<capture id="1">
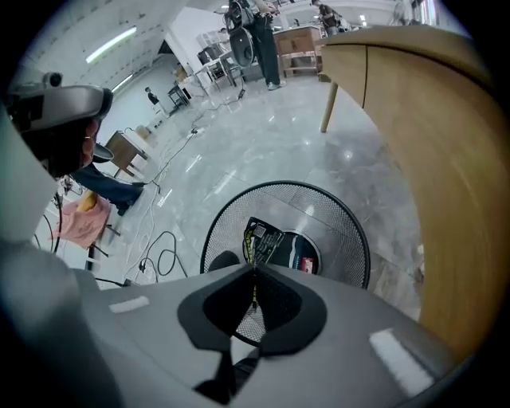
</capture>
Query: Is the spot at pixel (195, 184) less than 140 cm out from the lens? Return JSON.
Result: {"estimate": true}
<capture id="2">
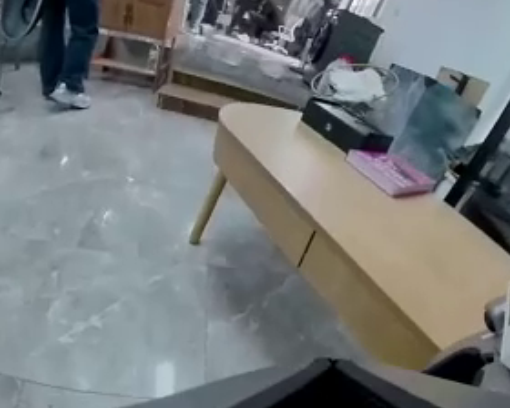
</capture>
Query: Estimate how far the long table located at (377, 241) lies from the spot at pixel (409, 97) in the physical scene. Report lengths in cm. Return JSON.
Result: {"estimate_cm": 143.0}
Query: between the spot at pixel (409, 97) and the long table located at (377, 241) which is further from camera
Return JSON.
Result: {"estimate": "spot at pixel (409, 97)"}
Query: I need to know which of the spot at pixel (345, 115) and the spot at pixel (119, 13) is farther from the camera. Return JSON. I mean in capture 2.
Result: {"estimate": "spot at pixel (119, 13)"}
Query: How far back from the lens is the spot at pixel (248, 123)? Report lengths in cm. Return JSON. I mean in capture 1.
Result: {"estimate_cm": 86.0}
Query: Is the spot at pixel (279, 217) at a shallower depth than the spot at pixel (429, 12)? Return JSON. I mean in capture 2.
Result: {"estimate": true}
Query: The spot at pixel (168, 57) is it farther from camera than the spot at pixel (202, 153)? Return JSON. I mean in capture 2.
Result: {"estimate": true}
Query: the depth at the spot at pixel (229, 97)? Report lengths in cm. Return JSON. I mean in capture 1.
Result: {"estimate_cm": 160.1}
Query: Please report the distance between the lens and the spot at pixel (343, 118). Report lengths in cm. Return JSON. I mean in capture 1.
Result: {"estimate_cm": 56.8}
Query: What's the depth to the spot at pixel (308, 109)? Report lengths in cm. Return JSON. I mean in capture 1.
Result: {"estimate_cm": 71.8}
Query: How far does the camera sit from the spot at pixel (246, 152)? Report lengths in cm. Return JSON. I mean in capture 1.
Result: {"estimate_cm": 68.6}
